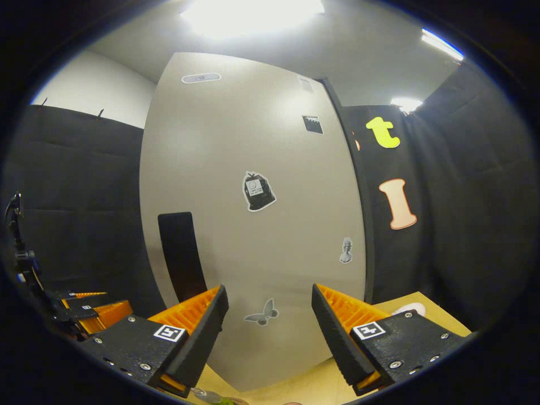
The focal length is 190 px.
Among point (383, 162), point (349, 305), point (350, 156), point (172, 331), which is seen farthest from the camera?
point (383, 162)

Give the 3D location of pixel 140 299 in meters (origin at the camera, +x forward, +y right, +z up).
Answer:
(0.575, -0.627, -0.526)

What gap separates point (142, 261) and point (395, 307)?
1.17m

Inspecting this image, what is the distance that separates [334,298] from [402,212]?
85.1cm

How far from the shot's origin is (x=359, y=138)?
0.85 meters

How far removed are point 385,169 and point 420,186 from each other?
237 mm

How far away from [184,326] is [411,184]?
103.7cm

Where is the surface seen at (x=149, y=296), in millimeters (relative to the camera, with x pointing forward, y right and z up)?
(599, -573, -499)

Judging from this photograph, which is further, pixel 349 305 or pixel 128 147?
pixel 128 147

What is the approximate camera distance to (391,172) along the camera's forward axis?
2.511 feet

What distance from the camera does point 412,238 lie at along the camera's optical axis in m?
0.67

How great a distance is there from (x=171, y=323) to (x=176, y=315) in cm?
1.0

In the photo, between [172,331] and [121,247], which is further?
[121,247]

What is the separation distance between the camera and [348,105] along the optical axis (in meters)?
0.91

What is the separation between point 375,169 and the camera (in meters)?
0.79

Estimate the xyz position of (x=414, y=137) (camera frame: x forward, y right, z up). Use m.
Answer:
(0.738, 0.848, 0.441)

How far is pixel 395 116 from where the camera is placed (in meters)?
0.81

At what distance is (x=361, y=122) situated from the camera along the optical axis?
0.86m

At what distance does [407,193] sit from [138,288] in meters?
1.43

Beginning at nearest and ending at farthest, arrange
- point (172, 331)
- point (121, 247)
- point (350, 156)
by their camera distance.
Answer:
point (172, 331) < point (350, 156) < point (121, 247)

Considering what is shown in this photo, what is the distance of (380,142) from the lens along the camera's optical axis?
0.81m

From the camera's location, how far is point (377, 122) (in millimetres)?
836
